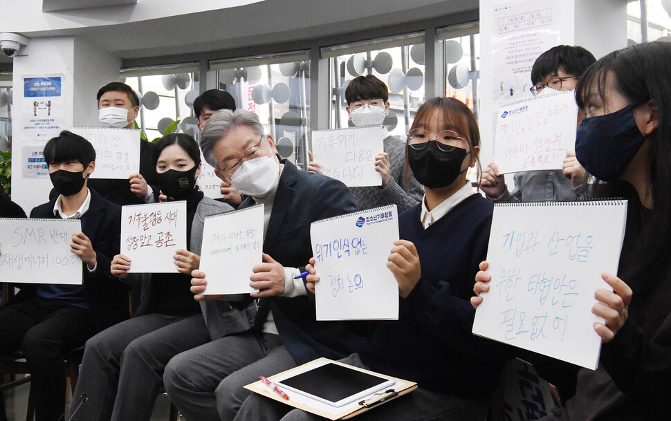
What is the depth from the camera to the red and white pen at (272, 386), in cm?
154.9
